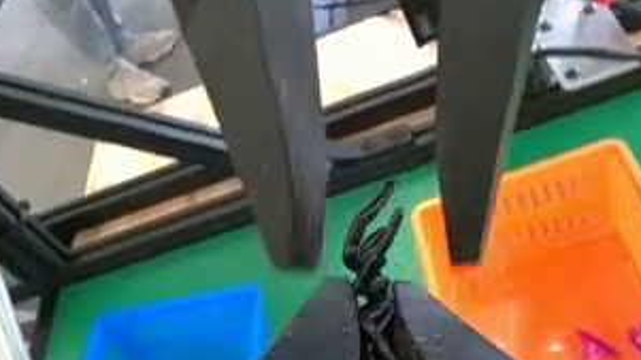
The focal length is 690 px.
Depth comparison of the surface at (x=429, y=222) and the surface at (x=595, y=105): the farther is the surface at (x=595, y=105).
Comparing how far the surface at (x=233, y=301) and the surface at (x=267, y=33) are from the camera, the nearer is the surface at (x=267, y=33).
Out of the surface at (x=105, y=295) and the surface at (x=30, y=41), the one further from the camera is the surface at (x=30, y=41).
